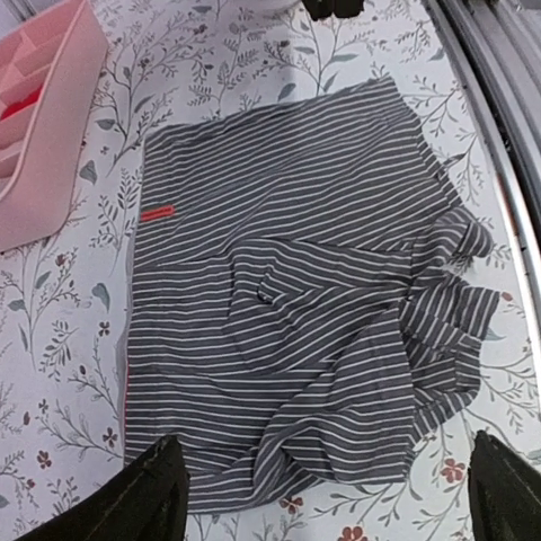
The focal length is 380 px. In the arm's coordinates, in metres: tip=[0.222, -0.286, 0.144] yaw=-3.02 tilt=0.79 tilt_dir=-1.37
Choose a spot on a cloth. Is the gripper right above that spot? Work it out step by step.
Cloth: pixel (306, 333)
Where the gripper would land: (347, 424)
Gap right in the image ≈ -0.026 m
Gap up in the image ≈ 0.059 m
Image right, in the arm's axes = (cos(yaw), sin(yaw)) = (cos(-3.02), sin(-3.02)) = (-0.993, -0.121)
Image up, in the arm's axes = (-sin(yaw), cos(yaw)) = (0.121, -0.993)
Move = gap right * image right + gap up * image up = -0.026 * (-0.993, -0.121) + 0.059 * (0.121, -0.993) = (0.033, -0.055) m
Target = tip + move = (0.222, -0.286) + (0.033, -0.055) = (0.255, -0.341) m
Distance to move = sqrt(0.033^2 + (-0.055)^2) = 0.064 m
Lined up (within 0.02 m)? 0.064 >= 0.02, so no
